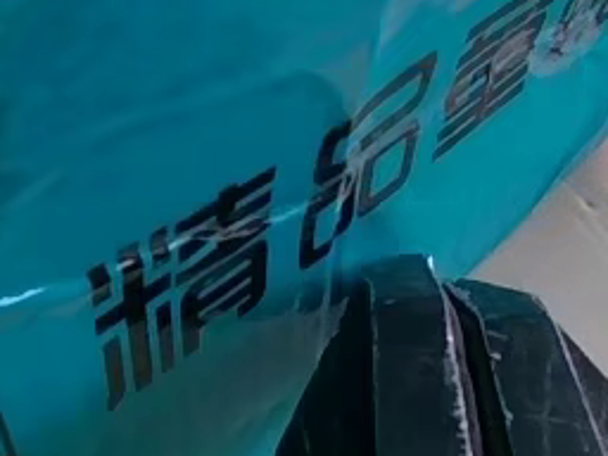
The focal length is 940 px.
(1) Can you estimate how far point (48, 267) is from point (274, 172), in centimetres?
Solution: 1.9 centimeters.
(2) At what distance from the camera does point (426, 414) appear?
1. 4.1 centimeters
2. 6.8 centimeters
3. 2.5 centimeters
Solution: 2.
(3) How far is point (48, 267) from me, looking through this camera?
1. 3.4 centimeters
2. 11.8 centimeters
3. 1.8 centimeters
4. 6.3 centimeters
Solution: 4.
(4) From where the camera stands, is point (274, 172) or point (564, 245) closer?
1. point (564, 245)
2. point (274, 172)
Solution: 2.
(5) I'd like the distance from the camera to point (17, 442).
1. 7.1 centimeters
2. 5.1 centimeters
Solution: 1.
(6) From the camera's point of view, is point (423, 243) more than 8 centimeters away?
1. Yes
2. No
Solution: 1.
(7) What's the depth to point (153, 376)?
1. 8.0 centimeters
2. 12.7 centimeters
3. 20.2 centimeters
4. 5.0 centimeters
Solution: 1.
